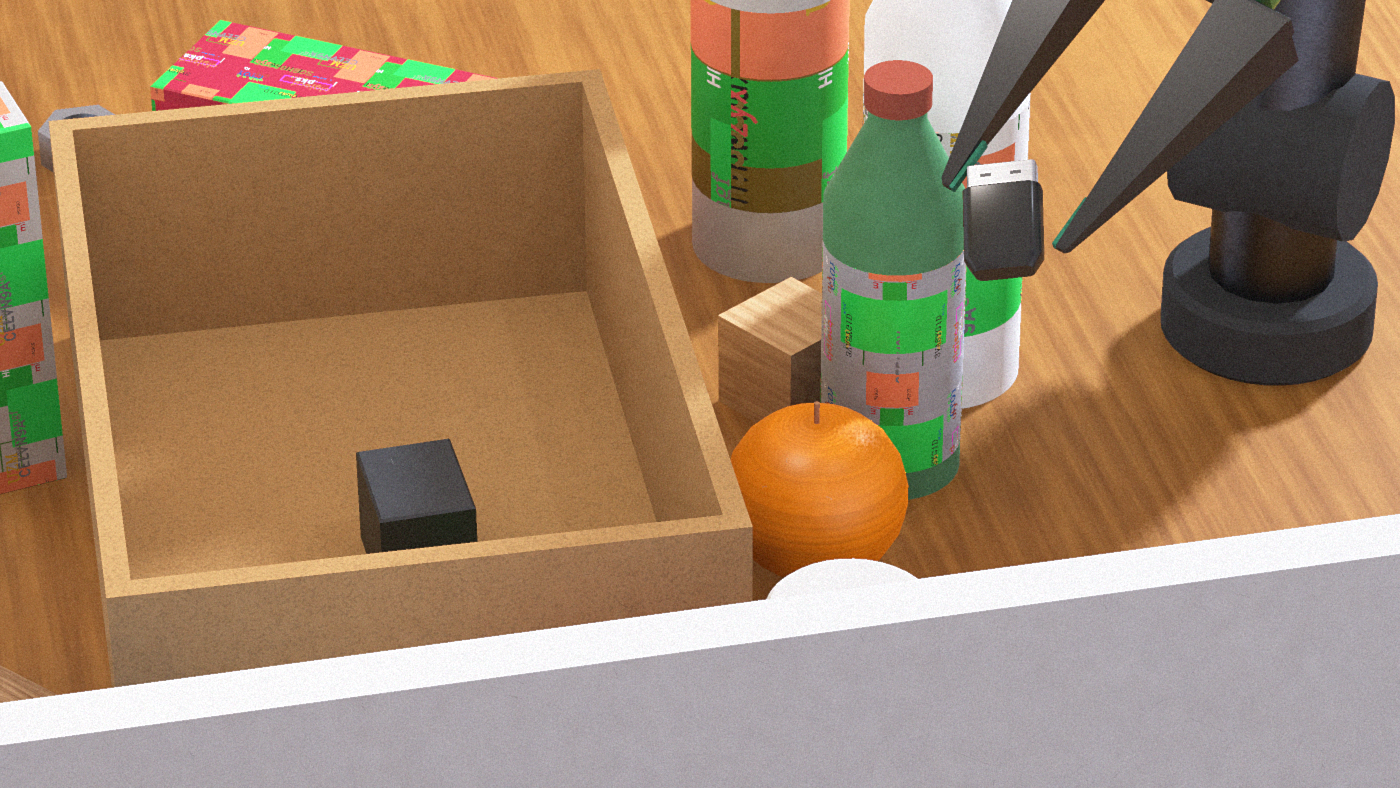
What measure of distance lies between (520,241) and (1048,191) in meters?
0.284

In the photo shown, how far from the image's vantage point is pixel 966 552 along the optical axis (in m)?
1.969

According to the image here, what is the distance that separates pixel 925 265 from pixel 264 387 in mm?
340

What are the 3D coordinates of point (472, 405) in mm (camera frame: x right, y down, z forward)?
(-106, 5, 2064)

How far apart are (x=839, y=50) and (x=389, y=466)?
1.078ft

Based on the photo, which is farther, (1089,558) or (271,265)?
(271,265)

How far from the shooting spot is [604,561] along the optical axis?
5.828ft

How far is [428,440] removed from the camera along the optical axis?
2.040m

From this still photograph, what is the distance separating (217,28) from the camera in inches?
87.62

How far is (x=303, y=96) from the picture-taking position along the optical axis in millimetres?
2168

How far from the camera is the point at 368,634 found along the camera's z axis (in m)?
1.775

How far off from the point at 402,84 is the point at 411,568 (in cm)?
47.3

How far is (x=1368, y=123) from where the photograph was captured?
203.0cm

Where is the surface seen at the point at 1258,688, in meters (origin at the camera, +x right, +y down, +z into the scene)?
(0.175, 0.092, 1.379)

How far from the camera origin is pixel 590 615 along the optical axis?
5.873ft

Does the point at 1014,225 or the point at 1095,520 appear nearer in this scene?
the point at 1014,225

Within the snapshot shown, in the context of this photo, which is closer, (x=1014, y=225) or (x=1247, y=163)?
(x=1014, y=225)
